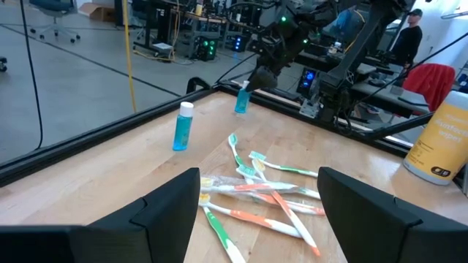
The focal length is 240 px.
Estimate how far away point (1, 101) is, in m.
1.975
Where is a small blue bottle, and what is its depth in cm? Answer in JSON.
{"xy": [186, 113], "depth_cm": 41.5}
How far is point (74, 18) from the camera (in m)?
5.191
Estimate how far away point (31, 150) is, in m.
1.550
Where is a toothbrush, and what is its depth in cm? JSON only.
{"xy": [272, 223], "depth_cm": 32.8}
